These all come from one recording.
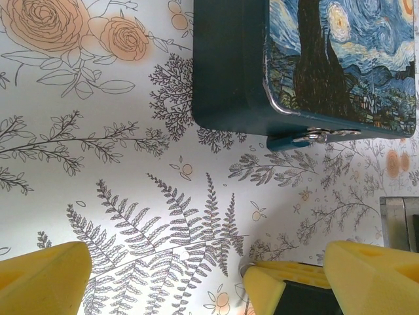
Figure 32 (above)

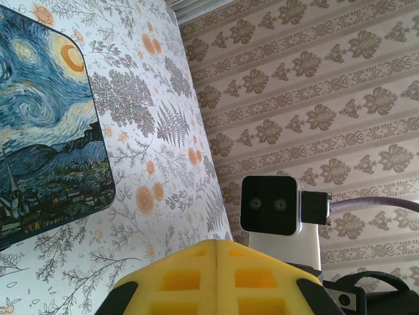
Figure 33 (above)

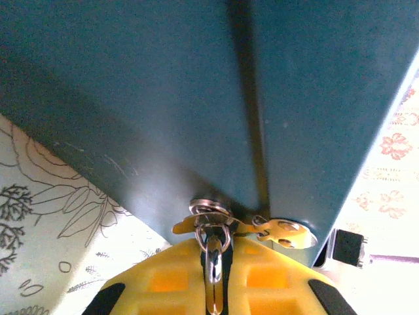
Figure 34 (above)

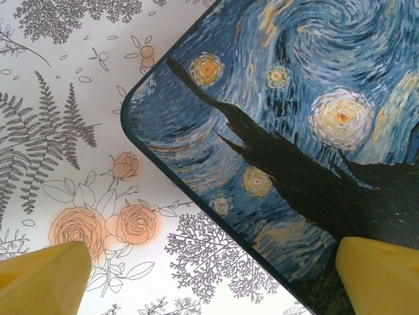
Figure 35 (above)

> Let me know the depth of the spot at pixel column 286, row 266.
The camera sees the spot at pixel column 286, row 266 at a depth of 9.7 centimetres.
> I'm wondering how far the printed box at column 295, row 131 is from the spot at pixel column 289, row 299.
The distance of the spot at pixel column 289, row 299 from the printed box at column 295, row 131 is about 12.0 centimetres.
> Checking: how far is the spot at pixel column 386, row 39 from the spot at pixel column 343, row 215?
As the crow flies, the spot at pixel column 386, row 39 to the spot at pixel column 343, row 215 is 7.5 centimetres.
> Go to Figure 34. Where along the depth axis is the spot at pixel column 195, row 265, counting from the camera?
The estimated depth of the spot at pixel column 195, row 265 from the camera is 7.2 centimetres.
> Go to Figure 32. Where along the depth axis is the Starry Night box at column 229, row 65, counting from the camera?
The estimated depth of the Starry Night box at column 229, row 65 from the camera is 14.0 centimetres.
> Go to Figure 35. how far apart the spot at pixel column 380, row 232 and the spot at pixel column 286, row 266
Going straight from the spot at pixel column 380, row 232 to the spot at pixel column 286, row 266 covers 3.7 centimetres.
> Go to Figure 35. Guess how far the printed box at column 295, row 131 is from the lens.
The distance between the lens and the printed box at column 295, row 131 is 10.0 centimetres.
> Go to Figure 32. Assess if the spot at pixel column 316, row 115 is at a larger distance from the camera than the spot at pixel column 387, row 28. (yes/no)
No.
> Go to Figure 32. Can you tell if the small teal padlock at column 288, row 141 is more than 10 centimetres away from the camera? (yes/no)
Yes.
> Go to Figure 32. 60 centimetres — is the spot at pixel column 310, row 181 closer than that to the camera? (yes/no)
Yes.
